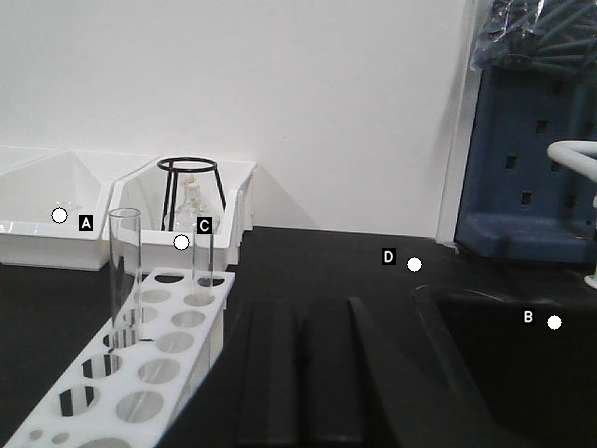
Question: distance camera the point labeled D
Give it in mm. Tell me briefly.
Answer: Its depth is about 677 mm.

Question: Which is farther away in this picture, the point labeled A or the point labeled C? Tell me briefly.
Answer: The point labeled A is deeper.

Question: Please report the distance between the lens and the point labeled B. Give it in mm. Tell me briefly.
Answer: Maybe 589 mm.

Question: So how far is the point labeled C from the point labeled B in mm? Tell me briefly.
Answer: Straight line: 476 mm.

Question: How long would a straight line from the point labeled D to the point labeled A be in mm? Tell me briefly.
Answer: Just about 550 mm.

